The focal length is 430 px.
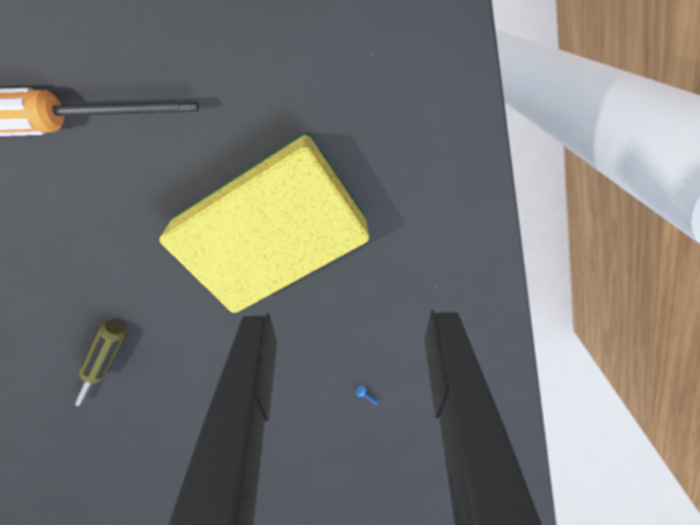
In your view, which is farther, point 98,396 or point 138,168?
point 98,396

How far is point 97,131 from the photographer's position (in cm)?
26.8

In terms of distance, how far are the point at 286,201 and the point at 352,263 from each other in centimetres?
8.6

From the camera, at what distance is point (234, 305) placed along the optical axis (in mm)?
308

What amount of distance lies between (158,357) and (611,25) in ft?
2.744

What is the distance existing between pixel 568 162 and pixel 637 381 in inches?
21.43

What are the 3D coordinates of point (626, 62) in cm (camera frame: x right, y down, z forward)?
(45.1, -32.6, 71.0)

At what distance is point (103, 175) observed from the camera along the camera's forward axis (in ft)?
0.931

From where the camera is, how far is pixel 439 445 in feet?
1.529

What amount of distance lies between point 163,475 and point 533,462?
0.410m

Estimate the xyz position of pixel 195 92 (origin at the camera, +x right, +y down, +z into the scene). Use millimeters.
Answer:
(-92, -101, 258)

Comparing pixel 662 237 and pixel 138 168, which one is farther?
pixel 662 237

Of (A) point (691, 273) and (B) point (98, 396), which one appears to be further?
(A) point (691, 273)

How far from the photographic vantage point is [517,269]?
1.120 feet

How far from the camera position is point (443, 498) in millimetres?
526

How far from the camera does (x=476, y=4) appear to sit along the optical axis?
24.0cm

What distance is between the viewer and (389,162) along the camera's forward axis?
28.8 centimetres

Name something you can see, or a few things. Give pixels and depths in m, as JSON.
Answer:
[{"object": "screwdriver", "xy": [50, 112], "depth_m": 0.245}, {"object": "bolt", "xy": [365, 394], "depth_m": 0.405}, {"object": "sponge", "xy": [268, 225], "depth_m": 0.274}]
